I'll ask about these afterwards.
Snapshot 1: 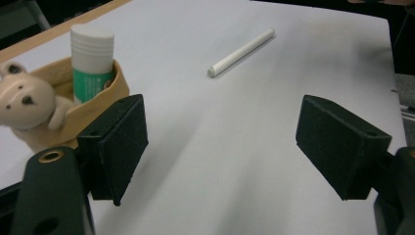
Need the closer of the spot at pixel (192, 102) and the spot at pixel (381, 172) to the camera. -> The spot at pixel (381, 172)
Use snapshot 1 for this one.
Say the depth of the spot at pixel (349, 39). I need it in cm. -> 32.2 centimetres
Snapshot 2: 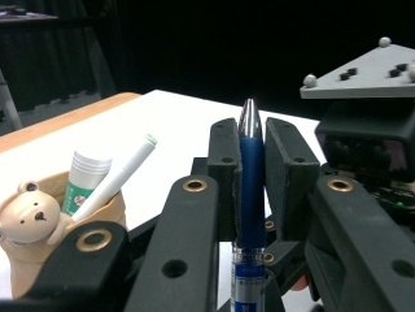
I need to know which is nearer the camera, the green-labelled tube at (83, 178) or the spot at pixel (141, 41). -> The green-labelled tube at (83, 178)
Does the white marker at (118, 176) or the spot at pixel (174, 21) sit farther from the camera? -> The spot at pixel (174, 21)
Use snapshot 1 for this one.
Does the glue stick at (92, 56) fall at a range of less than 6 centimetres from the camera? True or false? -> False
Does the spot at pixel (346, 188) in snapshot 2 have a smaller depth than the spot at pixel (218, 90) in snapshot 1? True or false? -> True
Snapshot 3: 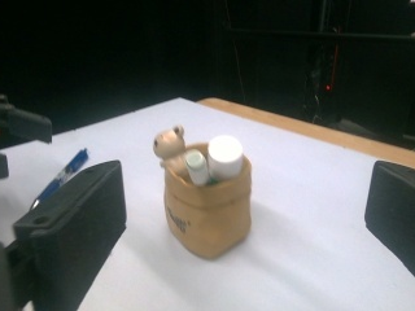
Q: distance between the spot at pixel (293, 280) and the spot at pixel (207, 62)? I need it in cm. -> 144.0 centimetres
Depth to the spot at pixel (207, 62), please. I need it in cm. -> 152.9 centimetres
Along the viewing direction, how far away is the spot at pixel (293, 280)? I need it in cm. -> 22.2 centimetres
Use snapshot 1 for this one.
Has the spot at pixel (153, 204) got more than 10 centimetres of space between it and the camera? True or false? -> True
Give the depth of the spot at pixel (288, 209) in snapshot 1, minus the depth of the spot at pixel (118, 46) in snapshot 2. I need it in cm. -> -118.7 centimetres
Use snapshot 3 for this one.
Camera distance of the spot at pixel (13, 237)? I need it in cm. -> 28.2 centimetres
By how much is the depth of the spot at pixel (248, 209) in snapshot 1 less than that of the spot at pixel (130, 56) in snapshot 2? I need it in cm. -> 115.5 centimetres
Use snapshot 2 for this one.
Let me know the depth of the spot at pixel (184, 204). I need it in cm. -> 6.9 centimetres
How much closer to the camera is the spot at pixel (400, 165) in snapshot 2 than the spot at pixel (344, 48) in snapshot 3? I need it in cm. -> 173.4 centimetres
